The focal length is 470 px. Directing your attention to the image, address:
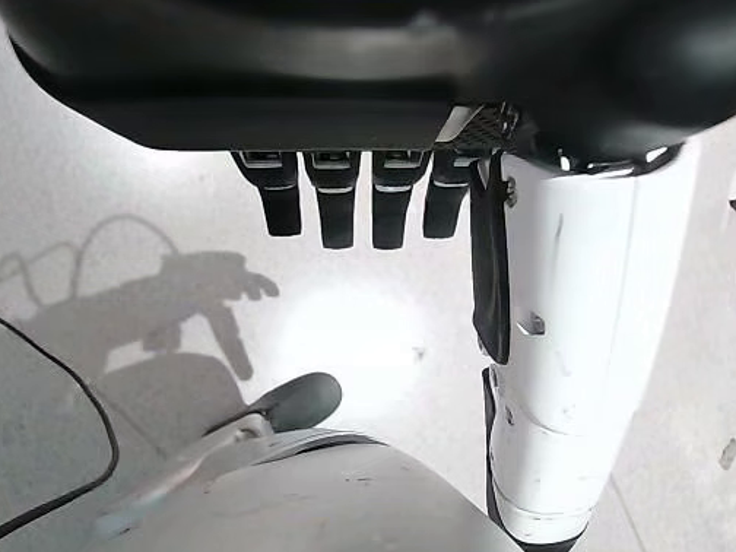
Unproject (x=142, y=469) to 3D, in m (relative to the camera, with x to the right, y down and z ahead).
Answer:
(-0.258, 0.221, 0.540)

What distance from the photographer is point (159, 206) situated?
0.570m

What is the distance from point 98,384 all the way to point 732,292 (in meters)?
0.892

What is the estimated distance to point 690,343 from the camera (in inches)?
28.32

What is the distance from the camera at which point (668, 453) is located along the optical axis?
2.289ft

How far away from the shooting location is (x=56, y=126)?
55.9 centimetres

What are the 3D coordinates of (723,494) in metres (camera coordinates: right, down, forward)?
(0.532, 0.327, 0.712)

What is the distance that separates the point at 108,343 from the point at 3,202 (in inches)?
7.96

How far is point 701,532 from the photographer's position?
2.294 ft

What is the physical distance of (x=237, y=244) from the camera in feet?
1.901

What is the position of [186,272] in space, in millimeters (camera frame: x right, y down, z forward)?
(-219, -5, 567)

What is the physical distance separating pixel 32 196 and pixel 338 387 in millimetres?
422

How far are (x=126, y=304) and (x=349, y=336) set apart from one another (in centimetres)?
26.5

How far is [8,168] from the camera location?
1.795 feet

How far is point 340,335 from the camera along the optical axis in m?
0.588

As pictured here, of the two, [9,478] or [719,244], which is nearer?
[9,478]

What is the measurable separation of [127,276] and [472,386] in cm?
44.3

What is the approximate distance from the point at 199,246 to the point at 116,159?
14.2cm

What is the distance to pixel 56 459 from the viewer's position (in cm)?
52.4
